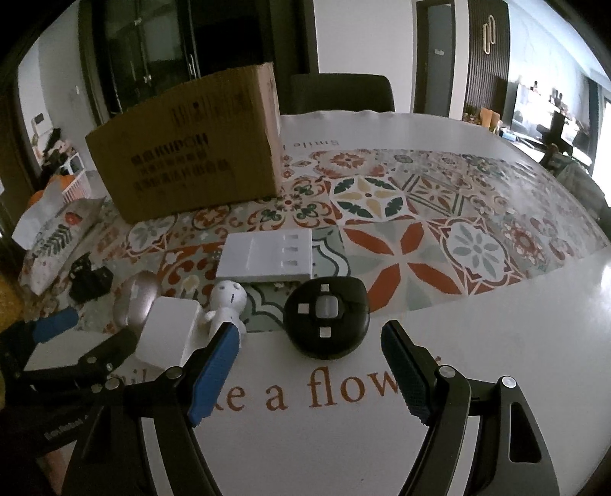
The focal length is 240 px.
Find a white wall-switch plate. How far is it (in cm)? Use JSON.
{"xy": [262, 255], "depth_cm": 18.1}
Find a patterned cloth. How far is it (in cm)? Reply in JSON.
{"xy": [429, 228], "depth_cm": 21.4}
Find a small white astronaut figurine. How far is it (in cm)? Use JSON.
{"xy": [228, 297], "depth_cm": 14.9}
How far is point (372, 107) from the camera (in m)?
0.648
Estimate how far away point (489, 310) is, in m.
0.148
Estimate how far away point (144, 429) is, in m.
0.104
